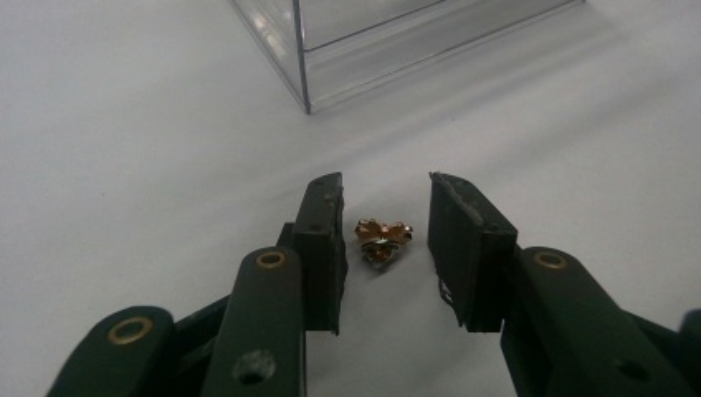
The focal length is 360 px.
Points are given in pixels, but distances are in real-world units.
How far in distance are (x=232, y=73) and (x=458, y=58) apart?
0.10 m

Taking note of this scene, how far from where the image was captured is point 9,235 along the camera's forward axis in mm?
115

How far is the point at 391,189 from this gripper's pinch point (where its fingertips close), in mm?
17

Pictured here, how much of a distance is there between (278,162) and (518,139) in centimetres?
9.2

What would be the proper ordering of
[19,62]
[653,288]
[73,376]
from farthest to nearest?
[19,62] > [653,288] > [73,376]

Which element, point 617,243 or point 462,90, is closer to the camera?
point 617,243

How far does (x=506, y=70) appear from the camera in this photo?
0.16 metres

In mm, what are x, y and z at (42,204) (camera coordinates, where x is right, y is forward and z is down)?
(-105, 121, 2)

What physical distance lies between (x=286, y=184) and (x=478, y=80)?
0.312 ft

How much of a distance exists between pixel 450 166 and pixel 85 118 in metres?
0.14

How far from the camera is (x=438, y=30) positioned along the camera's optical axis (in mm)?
171

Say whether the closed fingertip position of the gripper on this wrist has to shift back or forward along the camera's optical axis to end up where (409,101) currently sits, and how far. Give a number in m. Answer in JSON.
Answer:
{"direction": "forward", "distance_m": 0.036}

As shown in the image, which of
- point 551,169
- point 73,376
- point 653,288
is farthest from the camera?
point 551,169

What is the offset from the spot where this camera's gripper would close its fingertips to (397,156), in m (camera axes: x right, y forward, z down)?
(0.008, 0.022, -0.018)

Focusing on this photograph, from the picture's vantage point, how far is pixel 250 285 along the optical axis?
0.06 meters

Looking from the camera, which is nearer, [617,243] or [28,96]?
[617,243]

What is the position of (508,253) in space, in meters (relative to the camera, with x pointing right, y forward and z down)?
(0.031, 0.070, 0.011)

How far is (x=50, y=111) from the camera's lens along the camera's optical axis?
14.1 cm

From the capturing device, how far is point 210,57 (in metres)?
0.16

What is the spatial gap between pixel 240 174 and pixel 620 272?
0.428 ft

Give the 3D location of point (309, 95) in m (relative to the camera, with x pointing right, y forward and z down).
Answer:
(-0.017, 0.147, -0.042)

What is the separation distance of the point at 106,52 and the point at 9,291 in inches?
4.21

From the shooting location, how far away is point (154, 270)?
0.362ft

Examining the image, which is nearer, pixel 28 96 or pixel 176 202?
pixel 176 202

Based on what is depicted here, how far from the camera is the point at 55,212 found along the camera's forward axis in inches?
4.70

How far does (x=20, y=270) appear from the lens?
0.360 feet

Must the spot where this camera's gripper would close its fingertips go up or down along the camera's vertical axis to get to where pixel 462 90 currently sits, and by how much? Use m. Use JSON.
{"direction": "up", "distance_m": 0.048}
